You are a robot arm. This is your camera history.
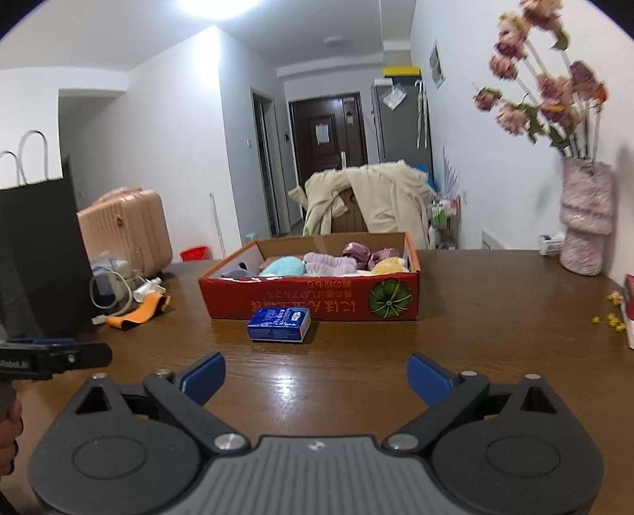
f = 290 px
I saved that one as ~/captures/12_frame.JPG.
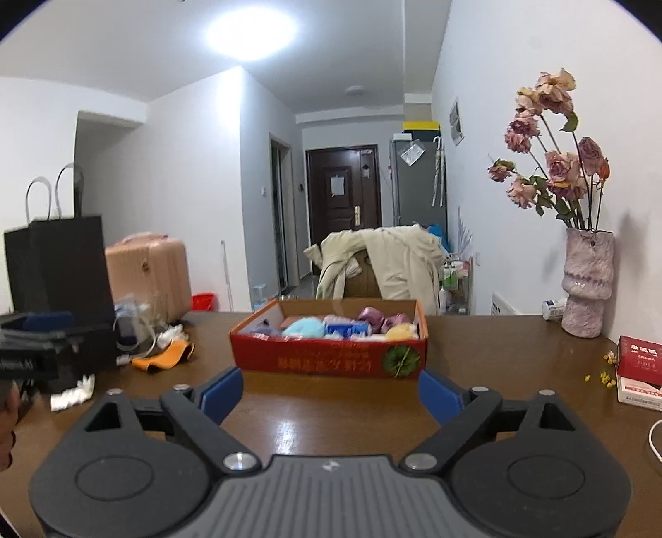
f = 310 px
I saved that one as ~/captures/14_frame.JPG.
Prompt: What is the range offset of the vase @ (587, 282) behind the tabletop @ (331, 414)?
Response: 0.10 meters.

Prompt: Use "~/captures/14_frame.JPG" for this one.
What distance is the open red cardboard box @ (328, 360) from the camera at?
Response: 0.48 meters.

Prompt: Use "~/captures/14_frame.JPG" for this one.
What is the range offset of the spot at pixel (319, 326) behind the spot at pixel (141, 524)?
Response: 0.54 meters.

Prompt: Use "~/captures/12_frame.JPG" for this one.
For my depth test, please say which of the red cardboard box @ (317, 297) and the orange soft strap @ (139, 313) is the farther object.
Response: The orange soft strap.

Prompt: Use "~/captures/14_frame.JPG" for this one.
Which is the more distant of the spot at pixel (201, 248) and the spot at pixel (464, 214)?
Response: The spot at pixel (201, 248).

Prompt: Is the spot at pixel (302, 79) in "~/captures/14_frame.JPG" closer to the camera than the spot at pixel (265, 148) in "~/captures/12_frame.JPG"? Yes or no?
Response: Yes.

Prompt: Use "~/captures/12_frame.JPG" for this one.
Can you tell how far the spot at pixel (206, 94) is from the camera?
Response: 2.34 meters.

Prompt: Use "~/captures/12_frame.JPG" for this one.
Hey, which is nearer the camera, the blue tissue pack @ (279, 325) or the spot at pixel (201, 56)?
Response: The blue tissue pack @ (279, 325).

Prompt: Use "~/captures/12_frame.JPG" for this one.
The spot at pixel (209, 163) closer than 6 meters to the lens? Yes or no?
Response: Yes.

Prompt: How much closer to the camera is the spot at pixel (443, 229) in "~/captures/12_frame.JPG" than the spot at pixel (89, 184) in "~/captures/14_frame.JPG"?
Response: 1.19 meters.

